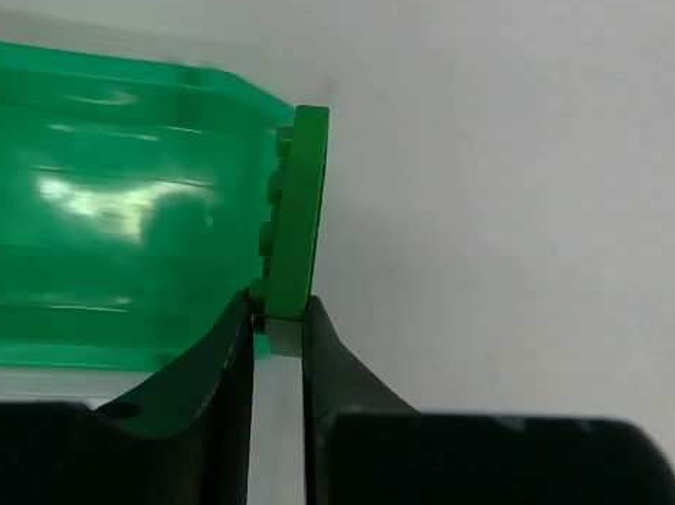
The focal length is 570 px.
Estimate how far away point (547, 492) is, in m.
0.031
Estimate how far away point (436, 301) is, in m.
0.330
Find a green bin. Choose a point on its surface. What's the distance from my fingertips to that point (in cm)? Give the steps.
Where the fingertips would meet: at (280, 303), depth ≈ 14.9 cm
Green bin: at (46, 219), depth ≈ 28.0 cm
Forward = object depth − fingertip depth = 28.0 − 14.9 = 13.1 cm
Right of the fingertips ≈ -12.2 cm
Down from the fingertips ≈ -2.6 cm
Distance = √(forward² + right² + down²) = √(13.1² + (-12.2)² + (-2.6)²) = 18.1 cm
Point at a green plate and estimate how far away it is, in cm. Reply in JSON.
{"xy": [291, 219], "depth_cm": 14.4}
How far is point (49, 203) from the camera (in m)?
0.281
